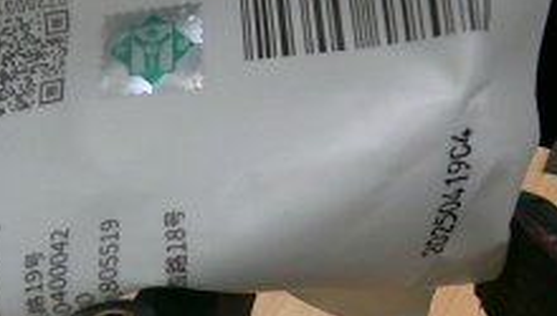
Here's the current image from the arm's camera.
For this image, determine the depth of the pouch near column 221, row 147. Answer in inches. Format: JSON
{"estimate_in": 2.5}
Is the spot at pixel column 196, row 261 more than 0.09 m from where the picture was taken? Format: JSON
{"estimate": false}
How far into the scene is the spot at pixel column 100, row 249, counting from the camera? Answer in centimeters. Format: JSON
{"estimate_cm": 6.2}
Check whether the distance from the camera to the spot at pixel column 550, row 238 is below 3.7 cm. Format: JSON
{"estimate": false}
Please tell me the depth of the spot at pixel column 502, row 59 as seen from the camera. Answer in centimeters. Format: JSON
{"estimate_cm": 6.5}
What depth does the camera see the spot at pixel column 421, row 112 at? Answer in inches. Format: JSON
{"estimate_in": 2.5}
